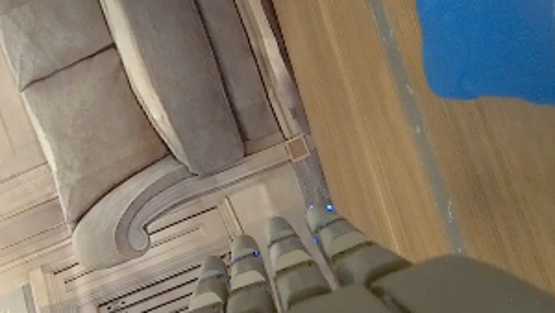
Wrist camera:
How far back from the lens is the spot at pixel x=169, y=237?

51.0 centimetres

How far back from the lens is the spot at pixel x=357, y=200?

44.2 centimetres

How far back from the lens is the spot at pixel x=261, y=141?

55.5 centimetres

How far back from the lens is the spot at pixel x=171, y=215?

51.7 centimetres

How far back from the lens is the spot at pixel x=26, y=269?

48.1 centimetres

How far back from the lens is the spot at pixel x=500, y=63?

16.6 centimetres

